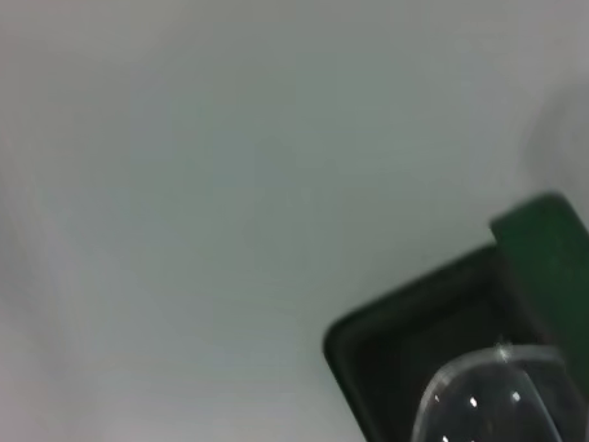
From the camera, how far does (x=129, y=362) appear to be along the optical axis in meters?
0.244

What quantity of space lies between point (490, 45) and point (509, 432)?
11.9 cm

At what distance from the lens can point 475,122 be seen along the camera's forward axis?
0.245 m

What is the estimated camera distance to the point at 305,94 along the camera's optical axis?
25.5cm

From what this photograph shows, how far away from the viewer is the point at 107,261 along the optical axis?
25.1 cm

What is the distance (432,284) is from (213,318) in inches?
2.68

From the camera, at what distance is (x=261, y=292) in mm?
243

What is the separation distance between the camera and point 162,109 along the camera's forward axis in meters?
0.260

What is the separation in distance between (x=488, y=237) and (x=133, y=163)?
0.116m

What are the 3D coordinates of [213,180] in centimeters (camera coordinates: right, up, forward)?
(-2.6, 1.3, 25.2)

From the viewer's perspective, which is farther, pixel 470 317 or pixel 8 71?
pixel 8 71

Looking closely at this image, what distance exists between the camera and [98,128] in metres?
0.261

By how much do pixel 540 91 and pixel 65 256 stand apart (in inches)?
6.24

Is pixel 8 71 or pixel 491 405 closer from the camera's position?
pixel 491 405

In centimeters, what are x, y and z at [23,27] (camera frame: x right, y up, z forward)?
(-9.2, 6.5, 27.1)

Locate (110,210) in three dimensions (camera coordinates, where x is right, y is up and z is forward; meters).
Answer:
(-0.059, 0.003, 0.254)

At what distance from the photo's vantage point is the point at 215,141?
0.837 ft

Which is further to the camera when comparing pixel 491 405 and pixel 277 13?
pixel 277 13

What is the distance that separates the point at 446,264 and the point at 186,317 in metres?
0.082

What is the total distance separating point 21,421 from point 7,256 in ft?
0.173

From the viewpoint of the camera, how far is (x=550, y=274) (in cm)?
16.2
